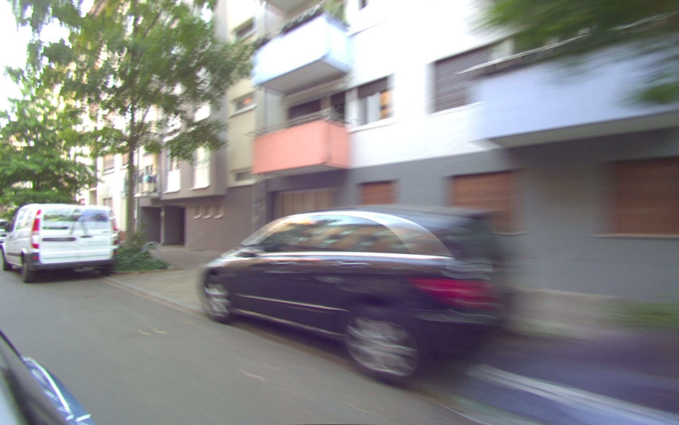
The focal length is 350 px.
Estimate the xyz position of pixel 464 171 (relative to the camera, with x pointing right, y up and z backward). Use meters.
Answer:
(2.90, 0.85, -7.84)

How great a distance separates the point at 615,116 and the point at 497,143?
1934 millimetres

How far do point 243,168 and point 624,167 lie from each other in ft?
36.8

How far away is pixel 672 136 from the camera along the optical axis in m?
5.63

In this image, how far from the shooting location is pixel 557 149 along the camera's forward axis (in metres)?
6.66

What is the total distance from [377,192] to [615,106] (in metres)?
5.35

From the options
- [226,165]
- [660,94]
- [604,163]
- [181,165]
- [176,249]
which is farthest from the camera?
[176,249]

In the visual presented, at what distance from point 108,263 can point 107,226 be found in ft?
3.05

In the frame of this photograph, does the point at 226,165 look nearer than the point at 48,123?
Yes

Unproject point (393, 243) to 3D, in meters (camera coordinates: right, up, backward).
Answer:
(0.57, -0.30, -3.40)

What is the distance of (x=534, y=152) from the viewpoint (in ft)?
22.8

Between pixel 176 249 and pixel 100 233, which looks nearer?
pixel 100 233

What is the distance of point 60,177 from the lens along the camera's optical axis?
2236cm

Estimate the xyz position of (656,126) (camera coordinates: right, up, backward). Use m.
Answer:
(5.13, 1.30, -5.61)

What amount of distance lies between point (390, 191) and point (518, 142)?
3.27 metres

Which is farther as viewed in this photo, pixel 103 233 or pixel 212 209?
pixel 212 209

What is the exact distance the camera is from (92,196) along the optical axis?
2743 cm

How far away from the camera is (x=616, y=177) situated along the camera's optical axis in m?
6.15

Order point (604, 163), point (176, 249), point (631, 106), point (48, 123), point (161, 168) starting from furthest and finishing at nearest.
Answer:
1. point (48, 123)
2. point (161, 168)
3. point (176, 249)
4. point (604, 163)
5. point (631, 106)

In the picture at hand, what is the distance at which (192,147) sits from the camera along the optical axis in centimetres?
1281

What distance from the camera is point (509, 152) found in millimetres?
7254

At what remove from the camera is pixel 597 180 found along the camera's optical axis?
6.26 meters

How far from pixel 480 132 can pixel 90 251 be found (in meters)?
9.46
